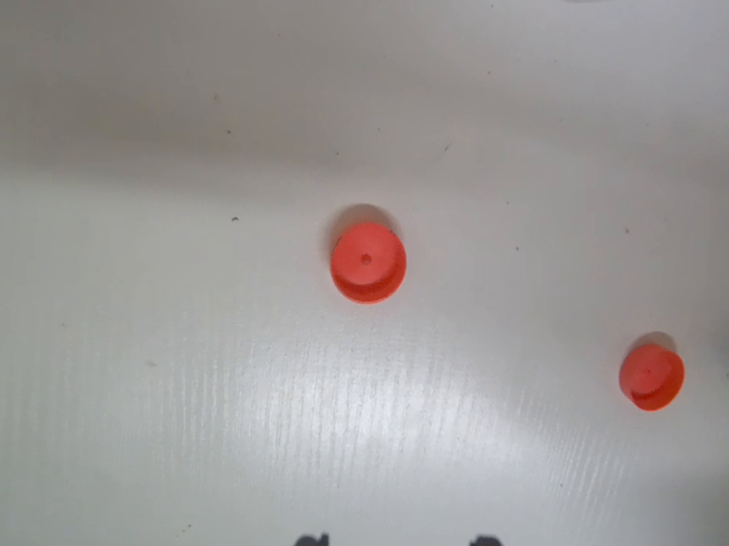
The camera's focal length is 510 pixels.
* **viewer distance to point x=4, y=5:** 146 mm
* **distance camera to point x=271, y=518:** 198 mm
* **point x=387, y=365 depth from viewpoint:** 190 mm
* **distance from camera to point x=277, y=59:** 159 mm
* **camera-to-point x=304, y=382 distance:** 187 mm
